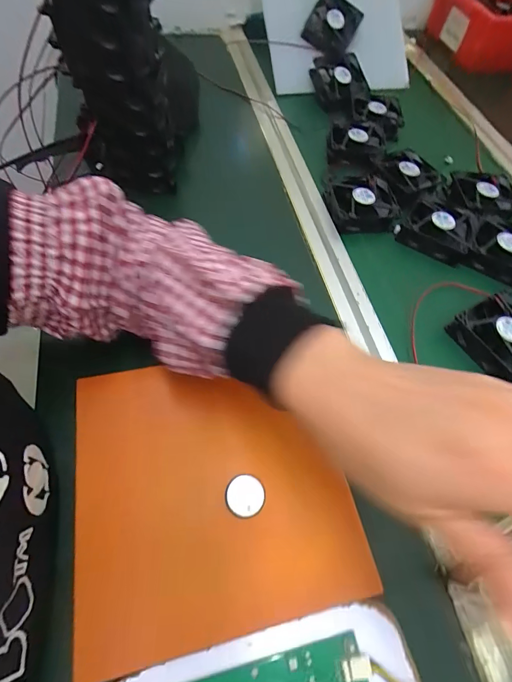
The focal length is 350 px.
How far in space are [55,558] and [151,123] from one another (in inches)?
16.24

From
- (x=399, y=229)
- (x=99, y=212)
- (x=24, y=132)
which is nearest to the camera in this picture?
(x=99, y=212)

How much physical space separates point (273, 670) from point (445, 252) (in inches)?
17.01

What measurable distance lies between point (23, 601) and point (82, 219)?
0.787ft

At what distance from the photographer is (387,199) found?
1.490ft

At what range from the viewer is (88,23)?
0.301 meters

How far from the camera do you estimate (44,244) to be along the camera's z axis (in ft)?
0.715

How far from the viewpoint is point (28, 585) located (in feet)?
0.698

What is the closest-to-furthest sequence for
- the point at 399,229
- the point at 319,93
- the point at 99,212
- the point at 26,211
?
the point at 26,211
the point at 99,212
the point at 399,229
the point at 319,93

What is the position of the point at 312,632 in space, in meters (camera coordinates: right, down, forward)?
(0.038, 0.192, 0.229)

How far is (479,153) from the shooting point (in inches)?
20.45

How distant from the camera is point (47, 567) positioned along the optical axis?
0.235 m

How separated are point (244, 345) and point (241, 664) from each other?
7.95 inches

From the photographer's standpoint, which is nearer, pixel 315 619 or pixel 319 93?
pixel 315 619

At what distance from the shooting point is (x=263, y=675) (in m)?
0.216

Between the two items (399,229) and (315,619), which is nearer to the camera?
(315,619)

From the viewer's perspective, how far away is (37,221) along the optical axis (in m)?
0.217

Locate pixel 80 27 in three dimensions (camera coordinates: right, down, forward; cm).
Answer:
(-15.2, -27.3, 30.2)

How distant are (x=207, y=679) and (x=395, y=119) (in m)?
0.688

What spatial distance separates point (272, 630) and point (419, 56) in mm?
871

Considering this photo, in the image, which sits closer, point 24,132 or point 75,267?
point 75,267

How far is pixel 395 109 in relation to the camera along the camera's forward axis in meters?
0.552

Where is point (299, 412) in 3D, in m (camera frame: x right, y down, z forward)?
(0.022, 0.036, 0.177)
